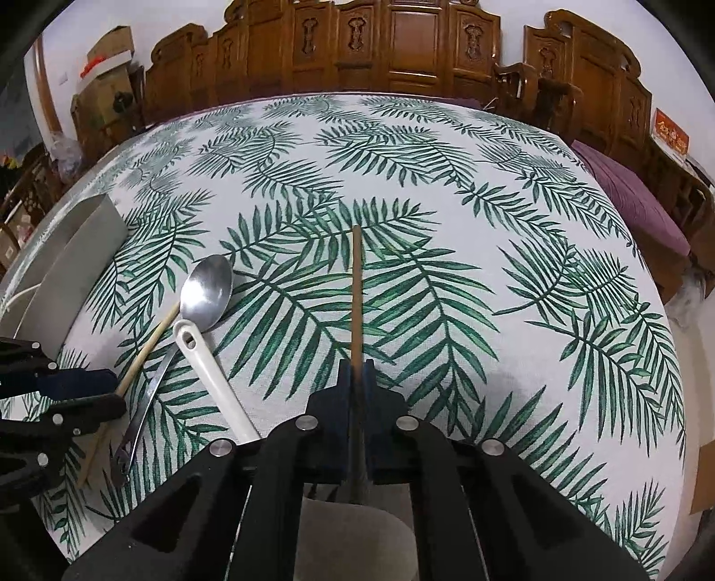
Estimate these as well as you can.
The spot at pixel (376, 92) is at a depth of 90cm.
The camera sees the spot at pixel (352, 234) at a depth of 19cm.
Along the camera's viewing axis, the spot at pixel (527, 218) is 20cm out.
The distance of the spot at pixel (416, 264) from the spot at pixel (388, 144) is about 20cm.
Looking through the camera, the spot at pixel (388, 144) is about 29cm away.
Of the spot at pixel (521, 98) and the spot at pixel (416, 264), the more distant from the viewpoint is the spot at pixel (521, 98).
From the viewpoint of this photo, the spot at pixel (554, 295) is 15cm away.
